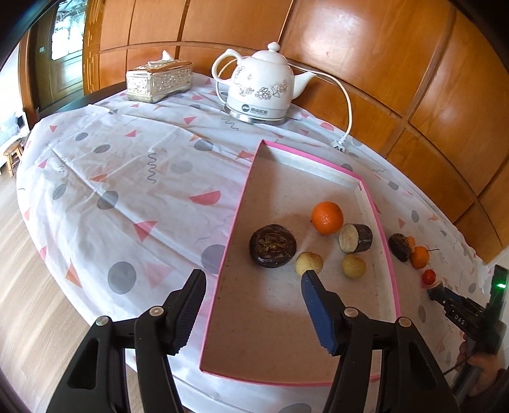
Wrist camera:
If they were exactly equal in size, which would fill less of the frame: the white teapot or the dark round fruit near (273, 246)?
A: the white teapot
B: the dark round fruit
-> A
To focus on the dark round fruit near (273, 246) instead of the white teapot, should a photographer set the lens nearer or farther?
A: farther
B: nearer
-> B
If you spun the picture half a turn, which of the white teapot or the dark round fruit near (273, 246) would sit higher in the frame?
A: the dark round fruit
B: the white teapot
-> A
